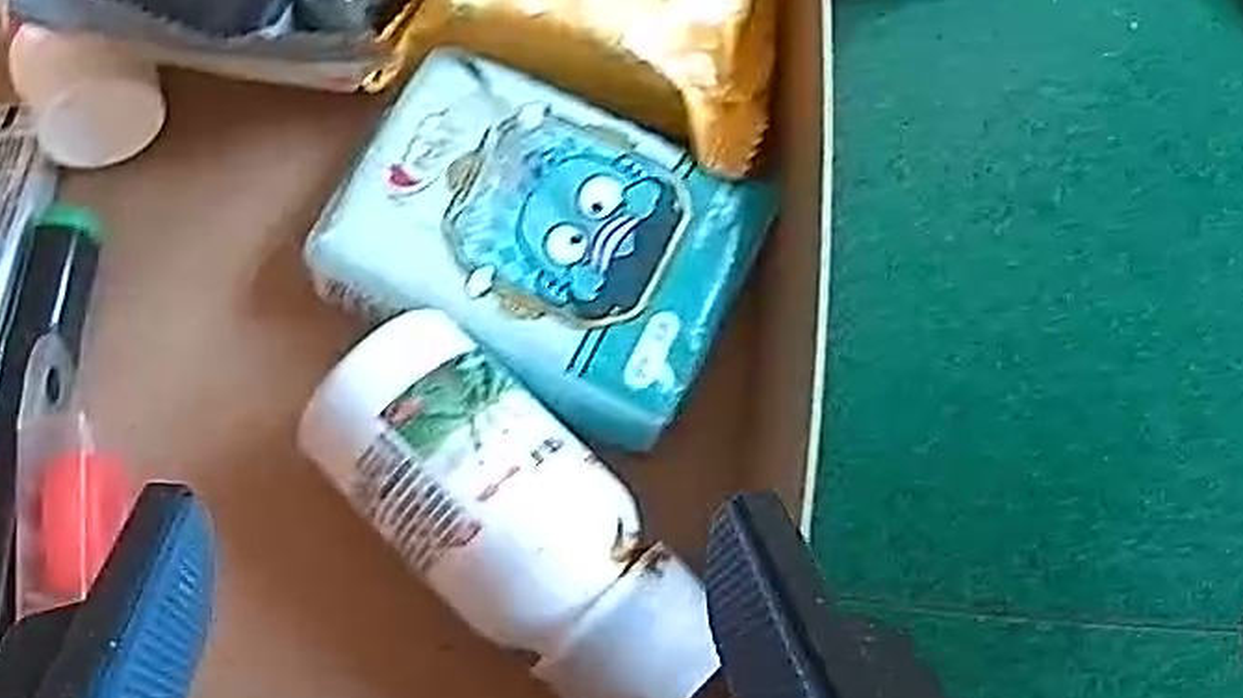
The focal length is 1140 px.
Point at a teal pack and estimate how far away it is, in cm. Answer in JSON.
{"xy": [564, 242], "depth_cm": 20.3}
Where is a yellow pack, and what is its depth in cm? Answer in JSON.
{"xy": [620, 0], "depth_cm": 21.4}
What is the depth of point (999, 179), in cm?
22.5
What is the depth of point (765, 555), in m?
0.101
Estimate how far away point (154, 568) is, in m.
0.101
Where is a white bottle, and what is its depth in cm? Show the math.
Pixel: (499, 502)
Opposite edges: (443, 602), (593, 453)
Span in pixels = sqrt((593 - 443)**2 + (602 - 453)**2) = 211 px
Physical span ~ 3.4 cm
Depth = focal length * physical span / span in pixels = 1140 * 3.4 / 211 = 18.4 cm
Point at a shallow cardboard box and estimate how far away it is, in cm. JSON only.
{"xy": [796, 149], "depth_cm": 20.0}
